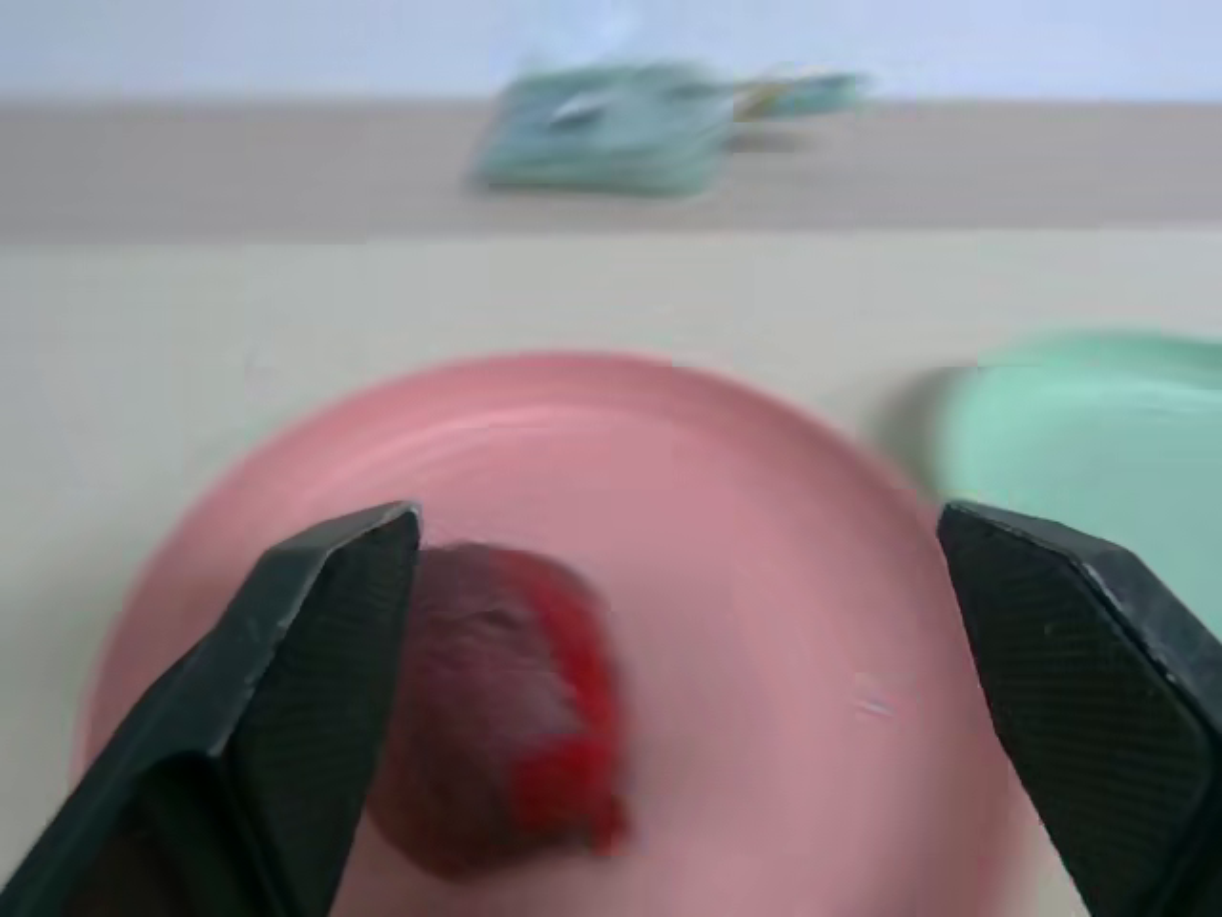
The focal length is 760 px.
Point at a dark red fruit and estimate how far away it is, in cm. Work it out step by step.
Position in the image: (508, 709)
Edge pixels: (491, 544), (498, 867)
Size in the image = sqrt((498 - 491)^2 + (867 - 544)^2) = 323 px
True size: about 5.5 cm
Distance = focal length * true size / size in the image = 760 * 5.5 / 323 = 12.9 cm
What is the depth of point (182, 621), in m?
0.16
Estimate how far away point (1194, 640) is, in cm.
6.4
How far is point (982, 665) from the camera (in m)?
0.09
